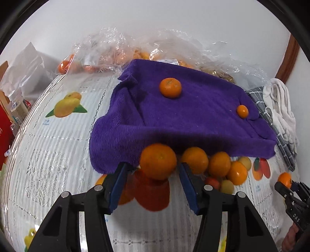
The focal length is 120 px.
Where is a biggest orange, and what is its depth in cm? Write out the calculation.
Pixel: (158, 163)
Endpoints: (140, 156), (175, 167)
Span in pixels = sqrt((175 - 140)^2 + (167 - 156)^2) = 37 px
Real span: about 3.7 cm
Depth = focal length * real span / span in pixels = 120 * 3.7 / 37 = 12.0 cm
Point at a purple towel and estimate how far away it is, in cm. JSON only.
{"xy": [184, 118], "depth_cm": 18.6}
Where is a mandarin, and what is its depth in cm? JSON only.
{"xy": [170, 87], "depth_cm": 19.2}
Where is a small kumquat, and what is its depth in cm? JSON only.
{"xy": [242, 111], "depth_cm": 21.4}
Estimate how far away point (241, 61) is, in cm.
24.8
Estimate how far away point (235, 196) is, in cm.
6.3
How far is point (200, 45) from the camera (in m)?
0.264
